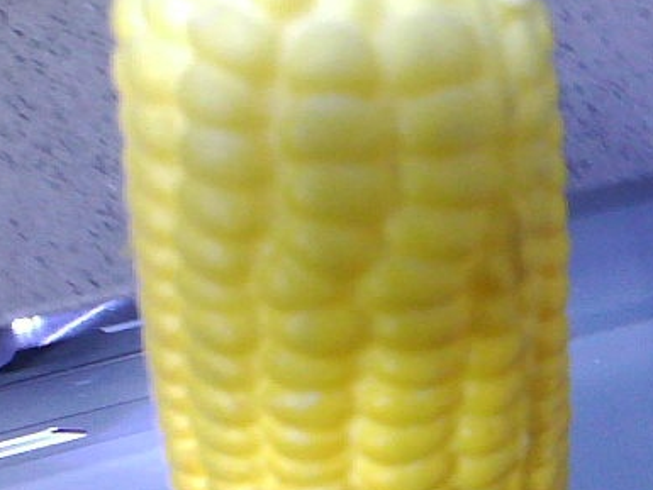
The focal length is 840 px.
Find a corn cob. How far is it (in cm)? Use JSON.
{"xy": [358, 324], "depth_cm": 7.6}
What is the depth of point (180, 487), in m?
0.088
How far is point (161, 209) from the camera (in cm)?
7.4
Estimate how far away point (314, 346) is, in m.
0.076
